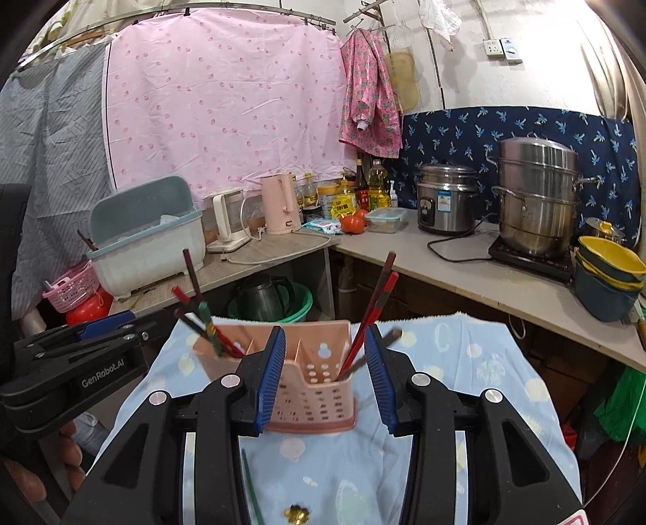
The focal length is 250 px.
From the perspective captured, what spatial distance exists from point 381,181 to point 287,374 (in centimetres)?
103.3

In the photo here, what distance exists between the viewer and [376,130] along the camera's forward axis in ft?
3.697

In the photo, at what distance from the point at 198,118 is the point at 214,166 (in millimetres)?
226

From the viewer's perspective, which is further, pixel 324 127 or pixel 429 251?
pixel 324 127

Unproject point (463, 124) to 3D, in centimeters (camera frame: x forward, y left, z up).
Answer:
(82.4, -60.1, 63.7)

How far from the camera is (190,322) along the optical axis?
22.4 cm

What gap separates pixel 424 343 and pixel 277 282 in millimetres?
643

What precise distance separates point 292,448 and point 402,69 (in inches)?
63.05

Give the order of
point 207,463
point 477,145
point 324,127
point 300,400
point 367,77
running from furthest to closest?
1. point 324,127
2. point 367,77
3. point 477,145
4. point 300,400
5. point 207,463

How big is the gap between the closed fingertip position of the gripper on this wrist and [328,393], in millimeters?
159

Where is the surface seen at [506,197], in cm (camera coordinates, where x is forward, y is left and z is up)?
(54.2, -50.6, 20.8)

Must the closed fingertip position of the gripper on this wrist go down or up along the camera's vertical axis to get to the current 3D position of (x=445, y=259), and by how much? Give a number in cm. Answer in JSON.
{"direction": "up", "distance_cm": 7.2}

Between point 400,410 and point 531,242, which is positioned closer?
point 400,410

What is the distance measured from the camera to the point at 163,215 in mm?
747

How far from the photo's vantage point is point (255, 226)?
1.069m

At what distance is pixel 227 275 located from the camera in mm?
680

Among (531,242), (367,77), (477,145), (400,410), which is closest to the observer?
(400,410)

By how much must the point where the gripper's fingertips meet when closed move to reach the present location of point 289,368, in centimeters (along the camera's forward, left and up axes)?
(10.6, 3.6, -6.0)

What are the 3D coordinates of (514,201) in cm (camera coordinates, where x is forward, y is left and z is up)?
(50.9, -50.9, 18.7)

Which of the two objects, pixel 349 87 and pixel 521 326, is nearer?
pixel 521 326

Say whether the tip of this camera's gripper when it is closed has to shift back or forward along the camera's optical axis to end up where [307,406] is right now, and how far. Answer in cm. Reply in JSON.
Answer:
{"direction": "forward", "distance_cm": 13.9}

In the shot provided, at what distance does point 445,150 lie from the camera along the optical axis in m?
0.957

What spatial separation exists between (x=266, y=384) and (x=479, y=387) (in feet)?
1.170

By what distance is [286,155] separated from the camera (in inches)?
41.95

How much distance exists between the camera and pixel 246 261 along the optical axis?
0.766m

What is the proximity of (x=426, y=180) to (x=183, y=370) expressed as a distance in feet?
3.083

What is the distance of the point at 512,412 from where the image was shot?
0.174ft
